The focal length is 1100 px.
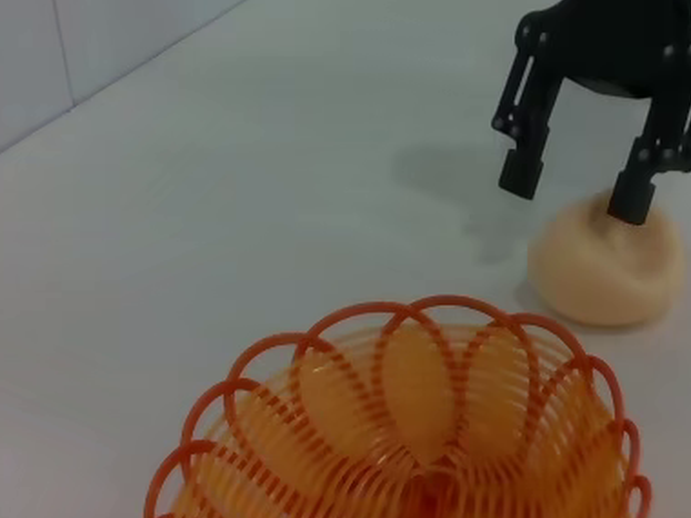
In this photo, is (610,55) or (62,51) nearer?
(610,55)

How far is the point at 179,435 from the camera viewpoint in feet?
1.341

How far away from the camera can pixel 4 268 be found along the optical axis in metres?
0.516

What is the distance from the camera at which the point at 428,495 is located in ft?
1.208

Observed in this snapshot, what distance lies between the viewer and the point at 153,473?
0.392 m

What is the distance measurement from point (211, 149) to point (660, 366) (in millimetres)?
287

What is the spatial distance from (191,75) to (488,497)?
1.392 feet

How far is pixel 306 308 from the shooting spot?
18.75 inches

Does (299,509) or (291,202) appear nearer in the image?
(299,509)

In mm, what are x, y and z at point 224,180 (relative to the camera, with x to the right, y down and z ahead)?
(-64, -41, 582)

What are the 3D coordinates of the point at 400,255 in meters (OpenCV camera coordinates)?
(0.025, -0.002, 0.509)

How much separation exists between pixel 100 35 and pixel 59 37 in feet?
0.124

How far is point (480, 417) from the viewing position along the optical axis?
1.273ft

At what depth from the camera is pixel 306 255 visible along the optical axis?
51.3 centimetres

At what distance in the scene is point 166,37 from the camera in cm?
74.6

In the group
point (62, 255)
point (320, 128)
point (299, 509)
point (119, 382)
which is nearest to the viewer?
point (299, 509)

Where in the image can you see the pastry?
[608,278]

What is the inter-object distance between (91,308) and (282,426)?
0.145m
